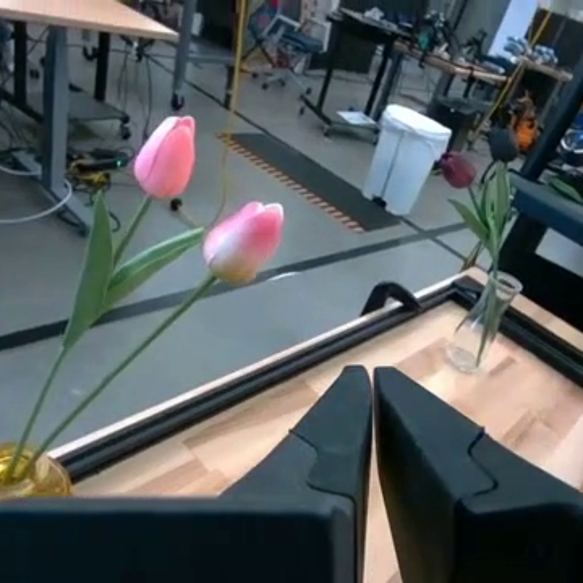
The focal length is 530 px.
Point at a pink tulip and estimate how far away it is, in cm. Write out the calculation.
Position in the image: (243, 240)
Edges: (213, 272), (280, 206)
Apparent size = √((280 - 213)² + (272 - 206)²) = 94 px
Real size ≈ 4.6 cm
Depth = focal length × real size / apparent size = 530 × 4.6 / 94 = 25.9 cm
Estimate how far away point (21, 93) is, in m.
2.791
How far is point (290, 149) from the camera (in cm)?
391.1
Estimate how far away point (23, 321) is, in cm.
173.1
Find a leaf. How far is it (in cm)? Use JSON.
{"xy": [96, 276], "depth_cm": 30.4}
